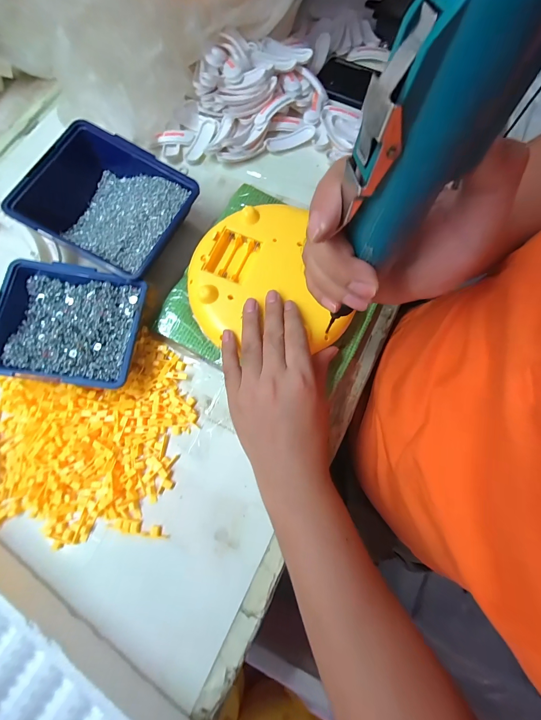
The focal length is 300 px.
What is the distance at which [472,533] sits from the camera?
8.09 inches

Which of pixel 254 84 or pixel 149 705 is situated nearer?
pixel 149 705

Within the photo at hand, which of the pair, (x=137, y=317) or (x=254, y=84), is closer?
(x=137, y=317)

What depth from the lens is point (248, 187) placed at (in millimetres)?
376

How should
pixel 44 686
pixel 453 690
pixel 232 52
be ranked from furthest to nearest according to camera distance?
pixel 232 52 → pixel 44 686 → pixel 453 690

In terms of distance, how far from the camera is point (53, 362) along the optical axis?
0.290 metres

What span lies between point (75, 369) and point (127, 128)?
329 millimetres

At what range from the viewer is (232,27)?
37.6 centimetres

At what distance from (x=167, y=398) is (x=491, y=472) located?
280 mm

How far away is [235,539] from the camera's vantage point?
0.980 ft

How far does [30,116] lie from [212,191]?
316mm

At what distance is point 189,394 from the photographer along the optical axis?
0.331 metres

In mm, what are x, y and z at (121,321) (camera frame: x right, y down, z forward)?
(-161, -43, 311)

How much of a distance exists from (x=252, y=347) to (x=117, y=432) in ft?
0.553

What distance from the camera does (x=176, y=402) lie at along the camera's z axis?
1.053ft

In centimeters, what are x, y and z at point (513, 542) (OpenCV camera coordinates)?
(13.4, 10.0, 17.8)

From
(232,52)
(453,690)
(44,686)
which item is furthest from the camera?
(232,52)

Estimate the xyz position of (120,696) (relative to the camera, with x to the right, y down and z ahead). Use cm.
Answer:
(-12.0, 26.5, 24.9)

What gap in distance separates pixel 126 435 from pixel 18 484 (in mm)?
118

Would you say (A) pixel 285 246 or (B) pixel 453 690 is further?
(A) pixel 285 246

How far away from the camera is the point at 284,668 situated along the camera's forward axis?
410 mm

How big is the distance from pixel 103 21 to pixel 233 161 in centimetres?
19.5

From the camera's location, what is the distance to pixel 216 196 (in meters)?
0.388
